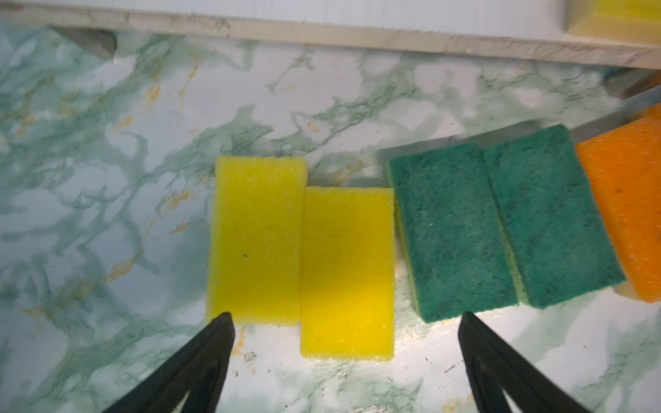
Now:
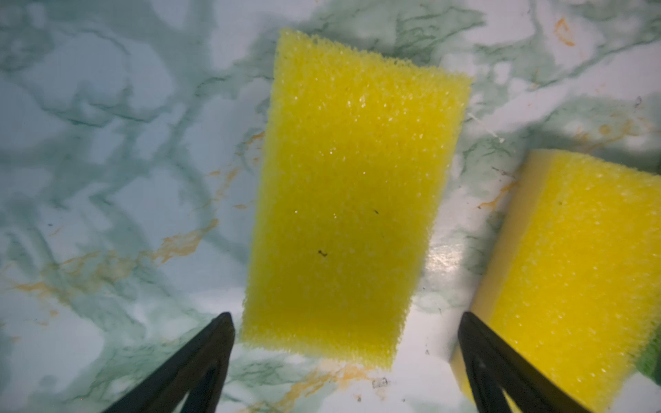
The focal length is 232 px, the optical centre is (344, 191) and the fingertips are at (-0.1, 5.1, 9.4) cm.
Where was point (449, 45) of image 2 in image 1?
[258, 141]
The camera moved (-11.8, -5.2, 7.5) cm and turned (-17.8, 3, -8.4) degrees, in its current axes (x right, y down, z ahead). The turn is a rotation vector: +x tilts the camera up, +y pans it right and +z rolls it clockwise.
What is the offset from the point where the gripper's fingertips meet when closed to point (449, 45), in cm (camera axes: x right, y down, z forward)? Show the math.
Same point in image 1: (258, 141)
Lens distortion: small
Without the rotation = (258, 141) rotated by (17.8, -3, 8.4) degrees = (246, 39)
Disparity in x = 246 − 449 = -203 px
Pixels from centre = 246 − 344 = -98 px
Depth = (focal length × move right − pixels from centre × move ahead) / disparity = (232 × (-11.8) − (-98) × 7.5) / (-203) = (-2737.6 − (-735)) / (-203) = -2002.6 / (-203) = 9.9 cm
Right of the camera ≈ 4.4 cm
Down from the camera ≈ -5.8 cm
From the fingertips = (right, down, depth) − fingertips = (4.4, -5.8, 9.9) − (-0.1, 5.1, 9.4) = (4.5, -10.9, 0.5) cm
Between the fingers? no
